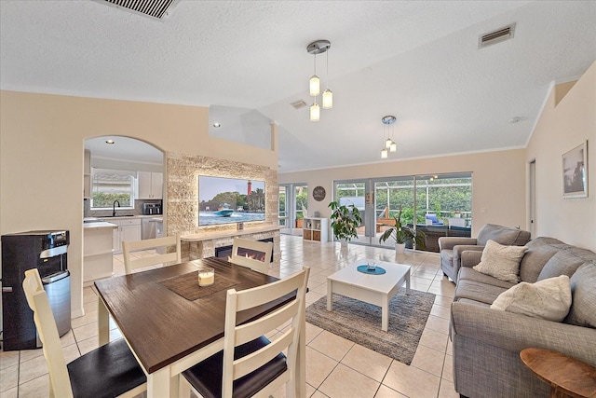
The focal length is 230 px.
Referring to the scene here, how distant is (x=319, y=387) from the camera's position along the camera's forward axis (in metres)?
1.70

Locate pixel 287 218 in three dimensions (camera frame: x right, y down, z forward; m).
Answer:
(-0.42, 0.77, 8.97)

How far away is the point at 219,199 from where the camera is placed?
412 cm

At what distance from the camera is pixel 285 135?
567cm

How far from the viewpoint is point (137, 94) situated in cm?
290

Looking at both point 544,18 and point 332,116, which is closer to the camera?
point 544,18

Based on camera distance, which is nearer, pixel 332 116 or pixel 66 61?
pixel 66 61

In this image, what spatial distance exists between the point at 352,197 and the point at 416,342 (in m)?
5.14

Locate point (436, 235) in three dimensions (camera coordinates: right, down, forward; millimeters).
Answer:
(3402, 893, 5617)

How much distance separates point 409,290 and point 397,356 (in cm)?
144

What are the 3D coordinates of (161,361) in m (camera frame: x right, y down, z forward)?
(-0.51, 0.60, 0.85)

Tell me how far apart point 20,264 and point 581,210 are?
5.40 meters

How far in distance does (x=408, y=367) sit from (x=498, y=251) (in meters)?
1.90

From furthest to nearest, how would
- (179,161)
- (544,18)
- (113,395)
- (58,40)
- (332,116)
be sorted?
(332,116) > (179,161) > (544,18) > (58,40) > (113,395)

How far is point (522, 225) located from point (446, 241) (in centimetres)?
210

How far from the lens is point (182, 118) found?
3.55 metres

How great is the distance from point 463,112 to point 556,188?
1725 millimetres

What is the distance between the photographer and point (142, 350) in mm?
914

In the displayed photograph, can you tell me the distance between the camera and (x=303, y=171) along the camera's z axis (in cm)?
809

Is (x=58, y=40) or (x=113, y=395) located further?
(x=58, y=40)

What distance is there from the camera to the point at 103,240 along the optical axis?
12.5 ft

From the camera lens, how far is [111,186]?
5965 mm

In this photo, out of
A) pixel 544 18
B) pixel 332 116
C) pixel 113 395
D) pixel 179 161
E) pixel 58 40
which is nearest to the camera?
pixel 113 395
